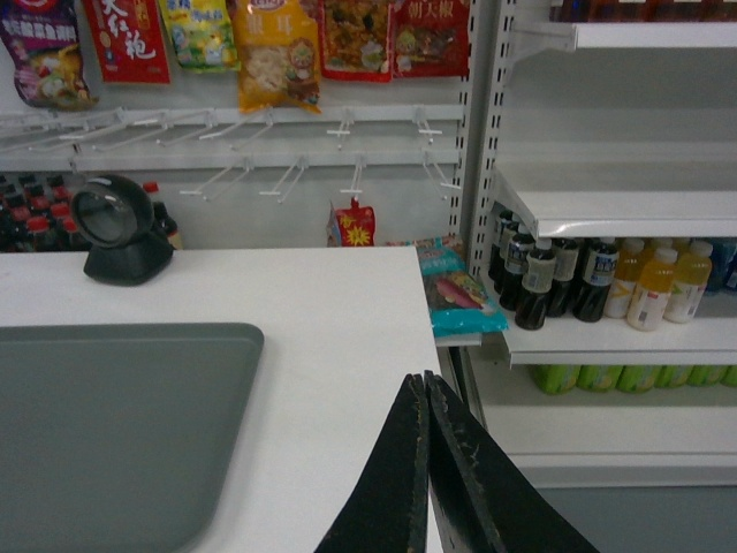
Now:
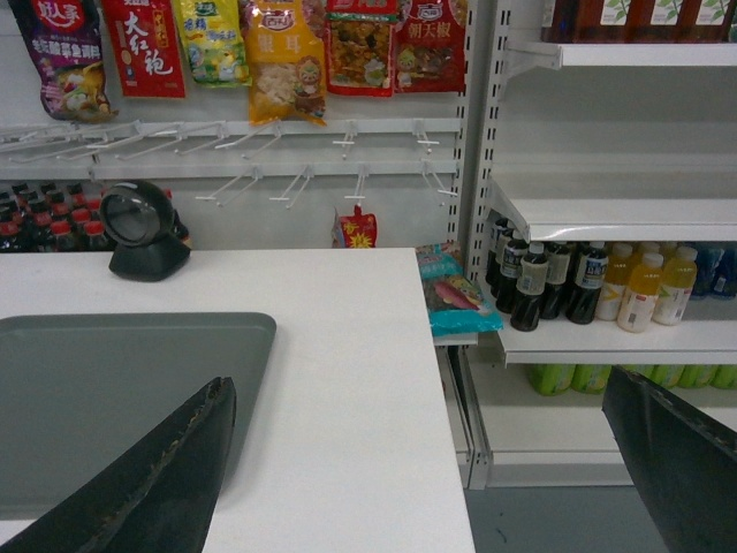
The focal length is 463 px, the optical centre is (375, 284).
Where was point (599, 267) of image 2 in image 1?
[609, 263]
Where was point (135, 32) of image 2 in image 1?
[113, 12]
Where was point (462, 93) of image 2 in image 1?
[465, 78]
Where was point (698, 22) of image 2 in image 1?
[725, 0]
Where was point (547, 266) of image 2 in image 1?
[554, 262]
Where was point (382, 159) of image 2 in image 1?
[381, 149]
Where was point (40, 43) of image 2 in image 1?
[12, 23]
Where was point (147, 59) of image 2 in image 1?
[128, 41]
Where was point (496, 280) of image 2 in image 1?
[500, 275]
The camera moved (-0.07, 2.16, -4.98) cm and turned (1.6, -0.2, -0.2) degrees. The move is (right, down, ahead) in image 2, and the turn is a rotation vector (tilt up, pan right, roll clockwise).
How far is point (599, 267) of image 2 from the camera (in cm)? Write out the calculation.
Same point in image 1: (609, 263)
Lens distortion: small
With the camera's turn undone = (609, 263) rotated by (-1.6, 0.2, 0.2) degrees = (611, 277)
Parallax in x = 611 - 599 = 12 px
Pixels from centre = 611 - 375 = 236 px
Depth = (focal length × move right - pixels from centre × move ahead) / parallax = (463 × (-0.07) - 236 × (-4.98)) / 12 = (-32.41 - (-1175.28)) / 12 = 1142.87 / 12 = 95.2 cm
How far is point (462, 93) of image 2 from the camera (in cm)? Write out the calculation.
Same point in image 1: (465, 78)
Lens distortion: small
With the camera's turn undone = (465, 78) rotated by (-1.6, 0.2, 0.2) degrees = (466, 93)
Parallax in x = 466 - 462 = 4 px, too small to triangulate
Estimated depth ≈ 101.9 cm
